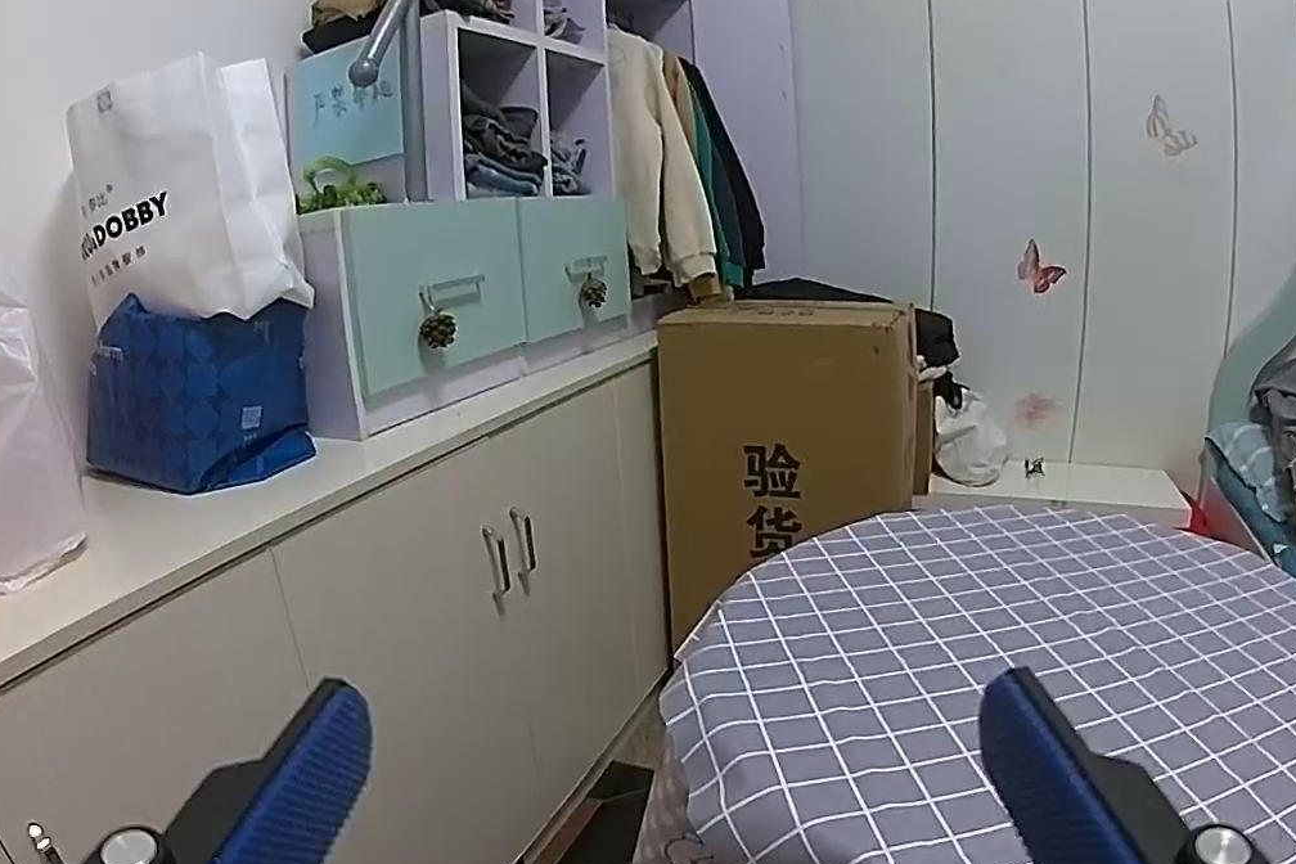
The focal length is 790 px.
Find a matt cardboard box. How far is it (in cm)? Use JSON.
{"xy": [782, 403], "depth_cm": 137.2}
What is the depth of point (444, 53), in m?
1.00
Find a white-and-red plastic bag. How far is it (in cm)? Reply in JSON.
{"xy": [4, 484], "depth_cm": 51.7}
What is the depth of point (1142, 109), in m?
1.53
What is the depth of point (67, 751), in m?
0.47
